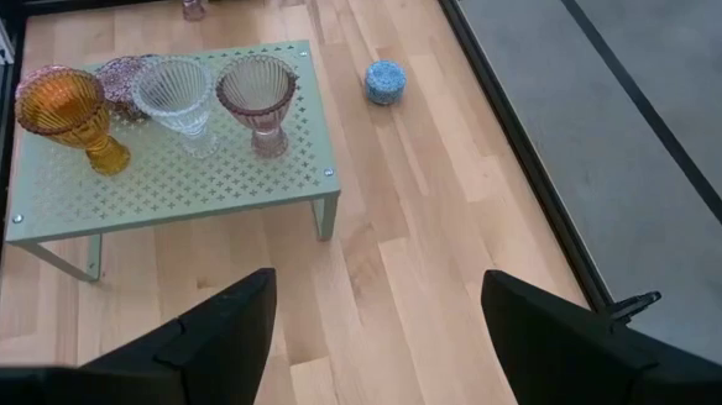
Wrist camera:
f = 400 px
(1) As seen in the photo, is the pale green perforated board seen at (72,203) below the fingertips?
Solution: Nope.
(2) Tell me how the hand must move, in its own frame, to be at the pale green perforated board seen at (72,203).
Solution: 27.9 centimetres left, 6.4 centimetres down and 27.3 centimetres forward.
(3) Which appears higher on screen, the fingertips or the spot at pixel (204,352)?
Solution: The fingertips.
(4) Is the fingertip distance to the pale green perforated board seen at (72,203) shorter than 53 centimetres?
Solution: Yep.
